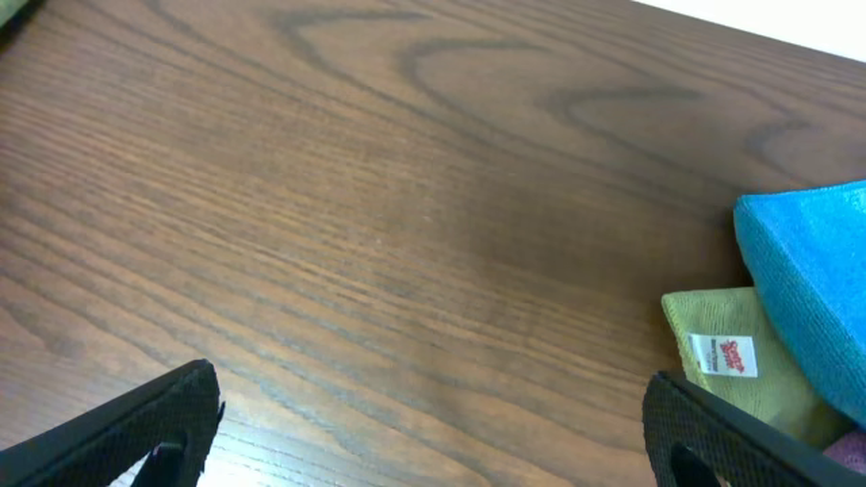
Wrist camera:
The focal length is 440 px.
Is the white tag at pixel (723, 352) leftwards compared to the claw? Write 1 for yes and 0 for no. 0
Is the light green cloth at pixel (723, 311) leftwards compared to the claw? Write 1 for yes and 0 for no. 0
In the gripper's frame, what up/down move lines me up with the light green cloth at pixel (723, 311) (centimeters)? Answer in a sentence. For the arm to point straight at the light green cloth at pixel (723, 311), its up/down shift in the gripper frame is 6.9 cm down.
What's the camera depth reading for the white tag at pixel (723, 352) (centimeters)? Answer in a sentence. The white tag at pixel (723, 352) lies at roughly 23.5 cm from the camera.
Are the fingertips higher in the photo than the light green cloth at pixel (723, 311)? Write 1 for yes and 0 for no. 0.
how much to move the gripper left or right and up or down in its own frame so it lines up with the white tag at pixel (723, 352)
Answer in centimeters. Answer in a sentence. To line the gripper up with the white tag at pixel (723, 352) in its own frame, it should move 15.8 cm right and 8.1 cm down.
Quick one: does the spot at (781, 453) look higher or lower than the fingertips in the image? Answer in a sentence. In the image, the spot at (781, 453) appears lower than the fingertips.
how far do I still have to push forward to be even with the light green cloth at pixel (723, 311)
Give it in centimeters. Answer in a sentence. The fingertips would come level with the light green cloth at pixel (723, 311) after a forward move of 13.9 cm.
